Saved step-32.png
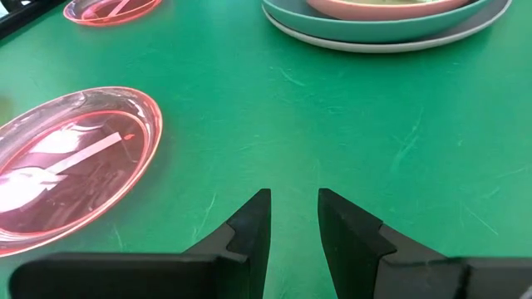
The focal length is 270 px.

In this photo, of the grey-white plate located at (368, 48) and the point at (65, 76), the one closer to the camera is the grey-white plate located at (368, 48).
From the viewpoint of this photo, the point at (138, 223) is 166 millimetres away.
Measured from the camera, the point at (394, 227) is 146 millimetres away.
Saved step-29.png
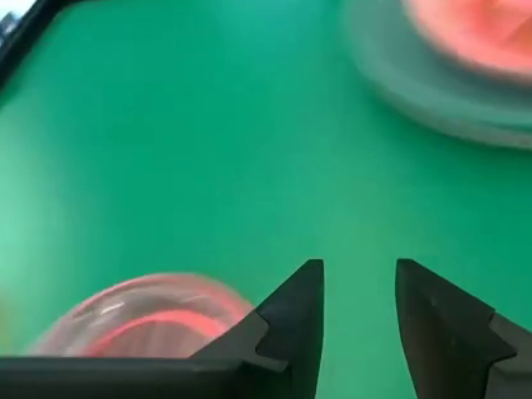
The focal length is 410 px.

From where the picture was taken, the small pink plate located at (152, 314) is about 229 millimetres away.
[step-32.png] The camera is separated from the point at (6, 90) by 288 millimetres.
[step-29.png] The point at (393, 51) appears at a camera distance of 261 millimetres.
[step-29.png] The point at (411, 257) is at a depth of 201 millimetres.
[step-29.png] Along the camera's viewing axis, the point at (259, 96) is 315 millimetres out.
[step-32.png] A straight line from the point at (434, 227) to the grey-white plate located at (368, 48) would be 157 millimetres long.
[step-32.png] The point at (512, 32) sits 250 millimetres from the camera.
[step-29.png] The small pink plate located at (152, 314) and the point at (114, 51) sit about 305 millimetres from each other.
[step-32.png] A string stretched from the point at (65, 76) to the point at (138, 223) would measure 230 millimetres.
